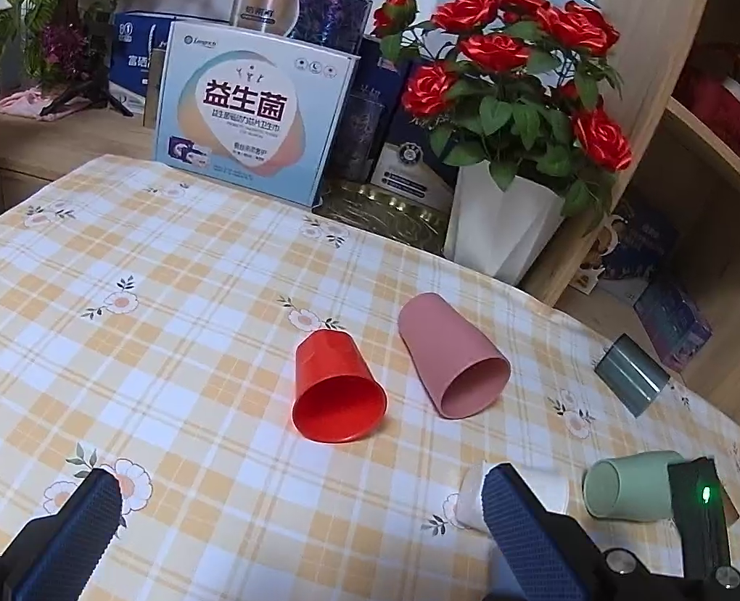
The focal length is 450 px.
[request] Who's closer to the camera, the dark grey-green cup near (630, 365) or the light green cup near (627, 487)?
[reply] the light green cup
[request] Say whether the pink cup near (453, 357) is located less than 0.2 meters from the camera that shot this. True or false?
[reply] false
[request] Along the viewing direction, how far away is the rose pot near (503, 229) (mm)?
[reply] around 566 millimeters
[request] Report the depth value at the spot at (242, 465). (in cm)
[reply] around 27.6 centimeters
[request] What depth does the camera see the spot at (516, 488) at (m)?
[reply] around 0.099 meters
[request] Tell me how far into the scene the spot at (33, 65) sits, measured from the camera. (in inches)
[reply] around 25.3 inches
